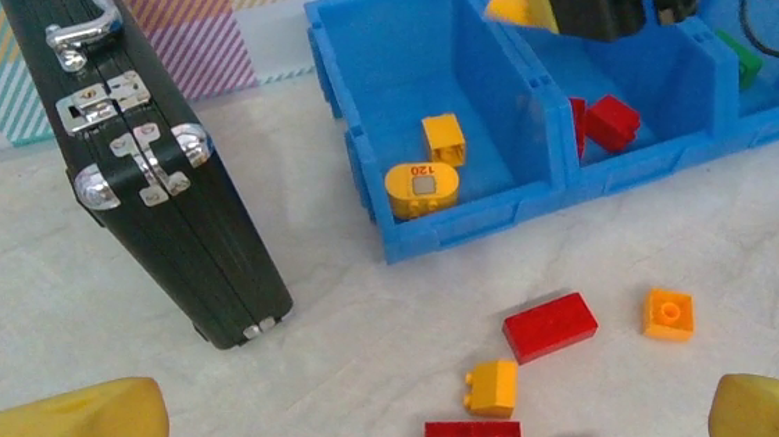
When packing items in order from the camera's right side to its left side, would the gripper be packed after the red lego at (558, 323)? Yes.
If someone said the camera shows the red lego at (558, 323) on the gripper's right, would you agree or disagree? Agree.
